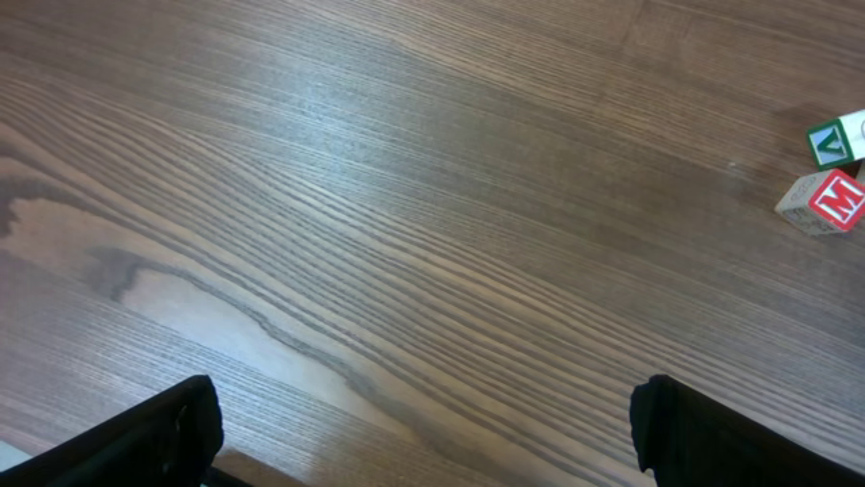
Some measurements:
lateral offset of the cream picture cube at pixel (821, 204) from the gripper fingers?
right 24.5 cm
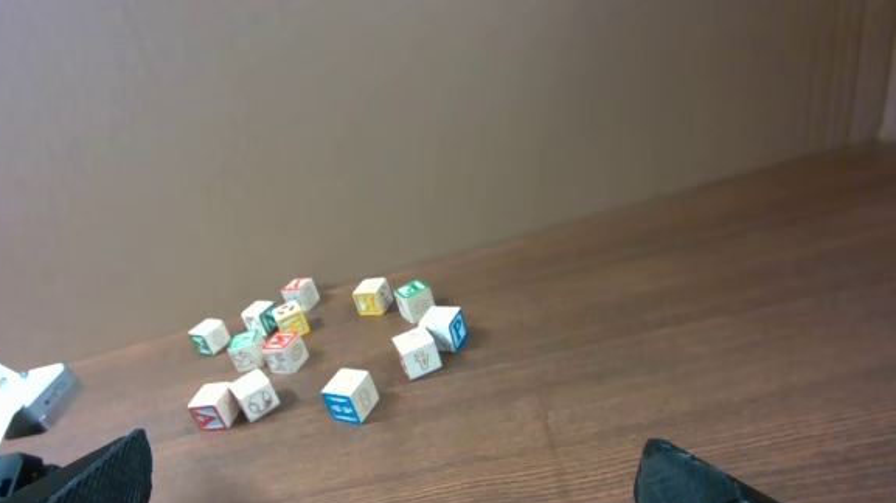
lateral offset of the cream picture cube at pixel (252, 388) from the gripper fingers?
left 12.5 cm
